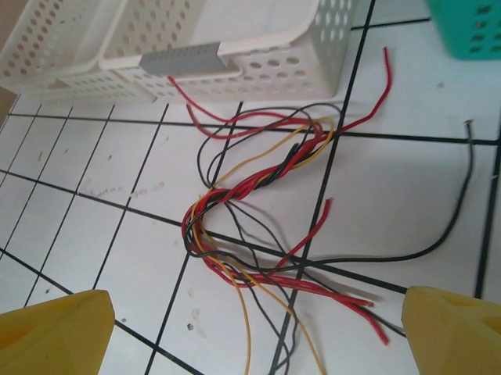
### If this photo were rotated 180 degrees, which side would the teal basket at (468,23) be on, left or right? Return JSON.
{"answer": "left"}

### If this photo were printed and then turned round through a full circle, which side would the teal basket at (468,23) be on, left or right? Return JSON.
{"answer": "right"}

